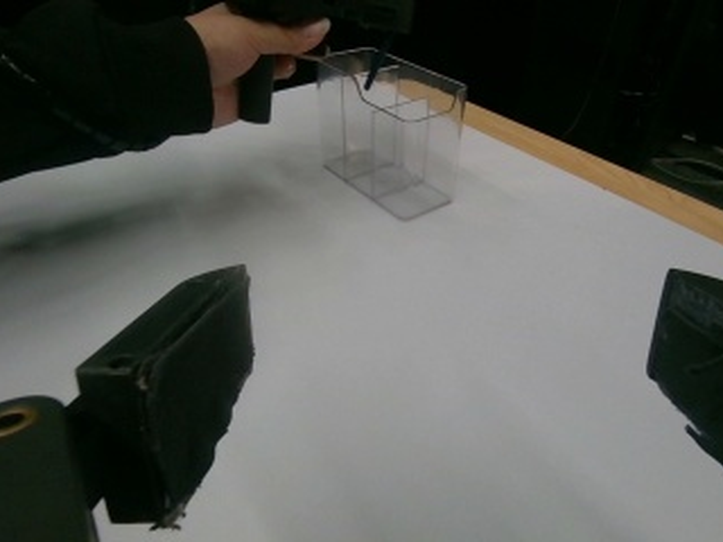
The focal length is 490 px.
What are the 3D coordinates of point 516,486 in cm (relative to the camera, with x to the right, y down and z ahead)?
(7.3, 10.2, 22.6)

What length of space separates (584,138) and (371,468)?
1.55 meters

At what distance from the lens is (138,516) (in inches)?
2.81

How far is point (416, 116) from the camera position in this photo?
40.4cm

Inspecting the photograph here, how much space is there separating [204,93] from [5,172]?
0.409ft

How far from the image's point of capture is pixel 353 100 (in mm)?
388

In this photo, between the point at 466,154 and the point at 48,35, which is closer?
the point at 48,35

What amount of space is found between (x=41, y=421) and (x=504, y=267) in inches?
12.78

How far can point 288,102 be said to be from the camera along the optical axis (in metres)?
0.60

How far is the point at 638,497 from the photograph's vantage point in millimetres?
218

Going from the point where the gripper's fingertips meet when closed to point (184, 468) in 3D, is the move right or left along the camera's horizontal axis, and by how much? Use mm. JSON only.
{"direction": "left", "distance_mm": 44}

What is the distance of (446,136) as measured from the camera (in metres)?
0.37

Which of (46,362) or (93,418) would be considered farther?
(46,362)

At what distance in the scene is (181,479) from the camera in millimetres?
73

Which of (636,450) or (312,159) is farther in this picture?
(312,159)

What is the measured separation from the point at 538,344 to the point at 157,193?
0.34 metres

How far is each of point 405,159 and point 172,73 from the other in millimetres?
164

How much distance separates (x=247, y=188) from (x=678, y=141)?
1993 mm

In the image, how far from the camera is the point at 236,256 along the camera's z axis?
36.8 centimetres

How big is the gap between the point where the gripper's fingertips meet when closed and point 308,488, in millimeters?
158

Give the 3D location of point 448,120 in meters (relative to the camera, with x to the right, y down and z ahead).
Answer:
(0.066, -0.113, 0.364)

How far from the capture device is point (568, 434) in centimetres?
24.6

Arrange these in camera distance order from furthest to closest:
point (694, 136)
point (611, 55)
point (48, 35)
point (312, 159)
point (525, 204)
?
point (694, 136) > point (611, 55) > point (312, 159) > point (525, 204) > point (48, 35)

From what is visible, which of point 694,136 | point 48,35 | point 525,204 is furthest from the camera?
point 694,136

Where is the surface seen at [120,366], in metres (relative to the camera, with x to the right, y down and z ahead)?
(-0.031, 0.012, 0.066)

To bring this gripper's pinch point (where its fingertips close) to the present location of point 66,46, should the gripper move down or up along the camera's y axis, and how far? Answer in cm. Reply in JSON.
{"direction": "up", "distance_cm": 13.3}

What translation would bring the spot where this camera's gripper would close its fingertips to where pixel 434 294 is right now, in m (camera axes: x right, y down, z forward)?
(0.032, 0.010, 0.219)
